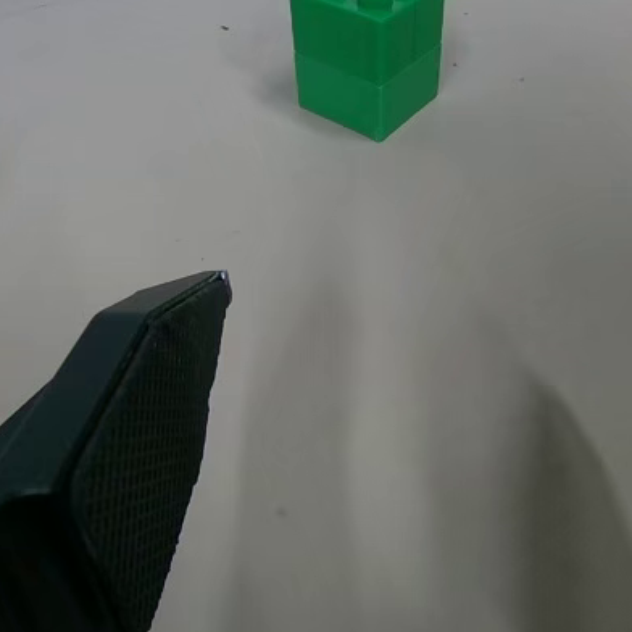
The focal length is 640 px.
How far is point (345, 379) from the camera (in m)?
0.128
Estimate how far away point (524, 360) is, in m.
0.131
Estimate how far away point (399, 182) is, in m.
0.174
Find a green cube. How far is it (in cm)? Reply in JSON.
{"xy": [368, 45], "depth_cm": 16.3}
